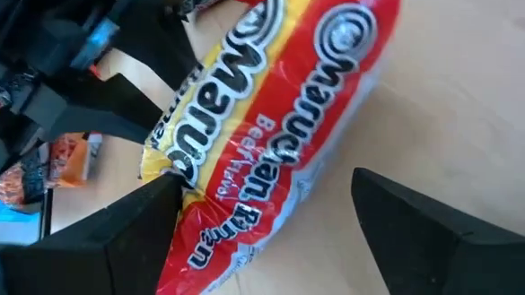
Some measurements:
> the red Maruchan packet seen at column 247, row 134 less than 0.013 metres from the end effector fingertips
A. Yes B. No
B
